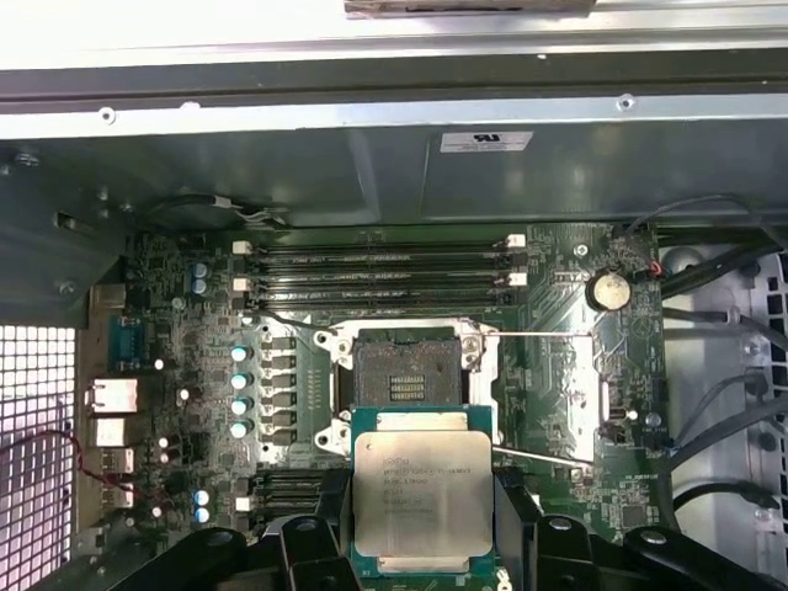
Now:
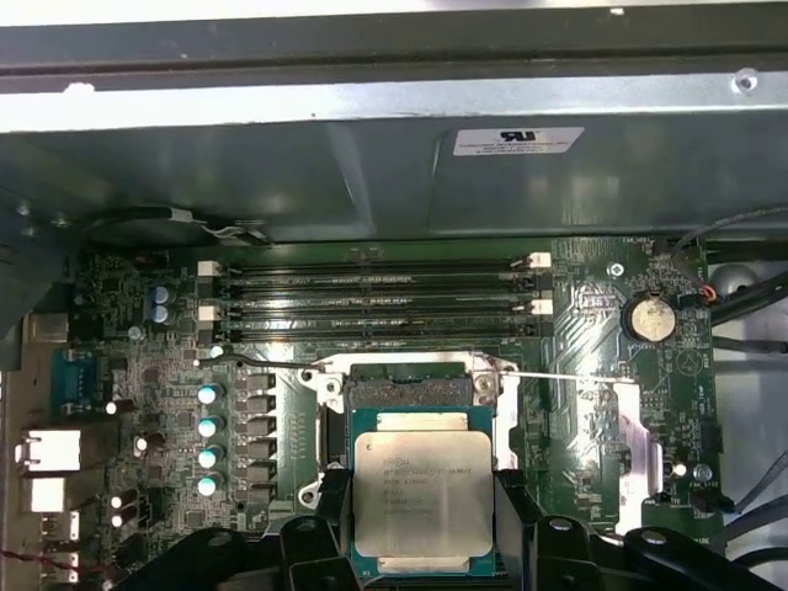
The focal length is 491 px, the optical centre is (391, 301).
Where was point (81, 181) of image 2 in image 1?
[156, 172]
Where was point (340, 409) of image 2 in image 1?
[349, 366]
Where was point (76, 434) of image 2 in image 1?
[134, 382]
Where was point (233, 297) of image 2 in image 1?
[260, 272]
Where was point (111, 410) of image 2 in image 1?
[159, 366]
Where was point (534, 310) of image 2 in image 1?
[512, 282]
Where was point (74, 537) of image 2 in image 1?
[129, 470]
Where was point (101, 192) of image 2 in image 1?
[164, 182]
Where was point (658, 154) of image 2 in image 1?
[593, 151]
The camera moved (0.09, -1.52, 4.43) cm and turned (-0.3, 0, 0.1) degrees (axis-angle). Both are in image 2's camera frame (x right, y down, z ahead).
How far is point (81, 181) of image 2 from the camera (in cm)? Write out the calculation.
Same point in image 1: (156, 172)
Lens distortion: small
Corrected for the turn = (156, 172) rotated by (0.3, 0, -0.1) degrees = (155, 170)
Parallax in x = 155 − 81 = 74 px
Pixels from centre = 155 − 391 = -236 px
Depth = (focal length × move right − pixels from centre × move ahead) / parallax = (491 × 0.09 − (-236) × 4.43) / 74 = (44.19 − (-1045.48)) / 74 = 1089.67 / 74 = 14.7 cm
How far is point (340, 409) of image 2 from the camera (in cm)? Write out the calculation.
Same point in image 1: (349, 366)
Lens distortion: small
Corrected for the turn = (349, 366) rotated by (0.3, 0, -0.1) degrees = (349, 363)
Parallax in y = 363 − 409 = -46 px
Pixels from centre = 363 − 301 = 62 px
Depth = (focal length × move down − pixels from centre × move ahead) / parallax = (491 × (-1.52) − 62 × 4.43) / (-46) = (-746.32 − 274.66) / (-46) = -1020.98 / (-46) = 22.2 cm
